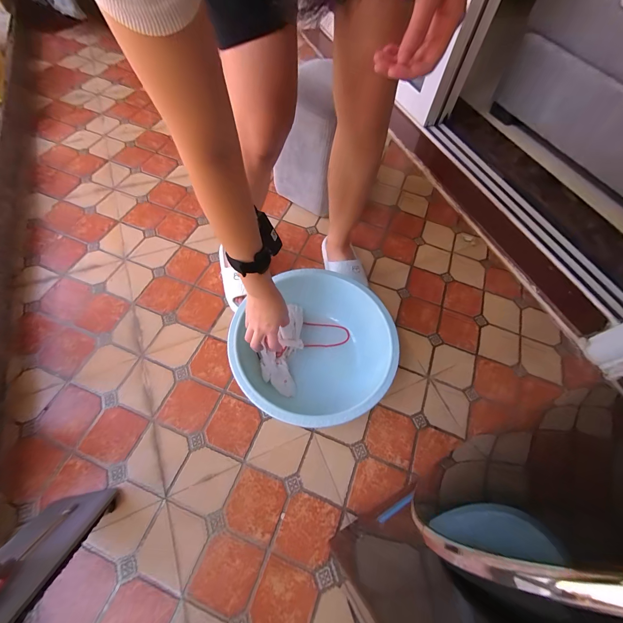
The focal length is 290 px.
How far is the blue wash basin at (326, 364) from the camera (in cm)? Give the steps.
Endpoints: (227, 348), (400, 349)
Physical span ≈ 37.0 cm
Span in the image = √((400 − 227)² + (349 − 348)²) = 173 px
Depth = focal length × physical span / span in the image = 290 × 37.0 / 173 = 62.0 cm
